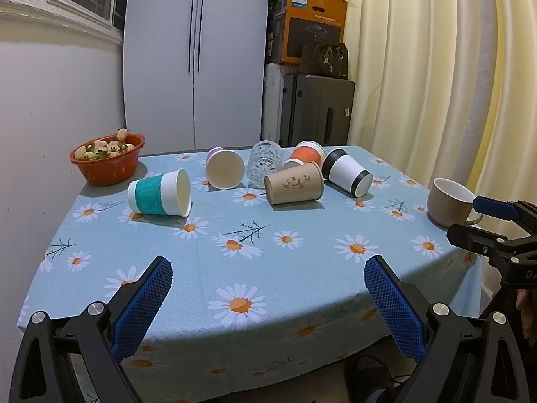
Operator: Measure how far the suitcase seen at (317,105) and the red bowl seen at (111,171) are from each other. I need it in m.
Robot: Approximately 1.173 m
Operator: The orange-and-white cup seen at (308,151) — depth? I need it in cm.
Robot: Approximately 49.8 cm
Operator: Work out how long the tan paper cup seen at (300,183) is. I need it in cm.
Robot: Approximately 9.9 cm
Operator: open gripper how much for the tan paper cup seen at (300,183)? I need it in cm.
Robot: Approximately 5.7 cm
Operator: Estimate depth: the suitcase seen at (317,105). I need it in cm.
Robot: Approximately 131.3 cm
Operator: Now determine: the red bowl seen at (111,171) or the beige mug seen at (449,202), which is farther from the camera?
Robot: The red bowl
